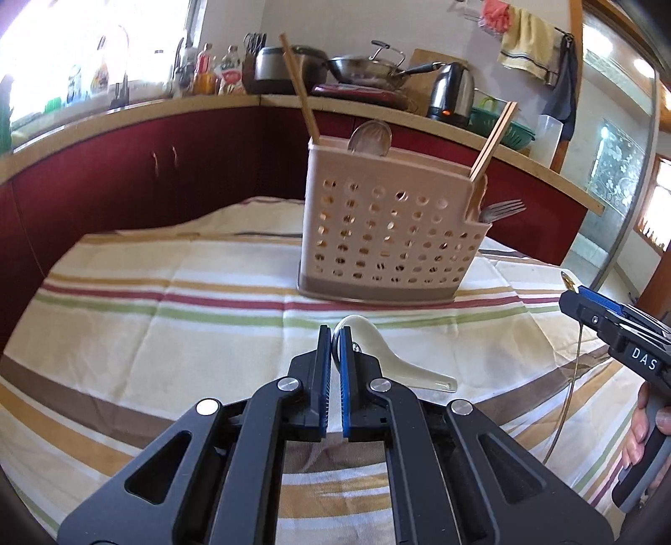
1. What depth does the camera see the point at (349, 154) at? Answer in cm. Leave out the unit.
17.4
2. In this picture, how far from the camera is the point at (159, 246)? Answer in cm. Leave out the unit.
28.6
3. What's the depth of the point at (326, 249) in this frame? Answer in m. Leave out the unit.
0.228
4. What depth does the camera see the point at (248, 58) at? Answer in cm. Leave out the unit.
83.3
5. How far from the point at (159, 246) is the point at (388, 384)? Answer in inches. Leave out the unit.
13.2
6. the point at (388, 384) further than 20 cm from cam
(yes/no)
no
